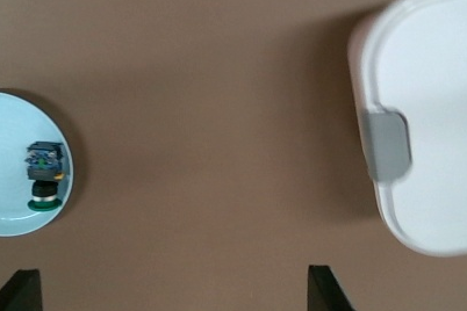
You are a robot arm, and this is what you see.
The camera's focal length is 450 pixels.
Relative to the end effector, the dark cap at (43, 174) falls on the left.
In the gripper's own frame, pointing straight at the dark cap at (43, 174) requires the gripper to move down.
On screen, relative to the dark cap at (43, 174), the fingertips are lower.
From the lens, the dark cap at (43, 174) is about 524 mm away.
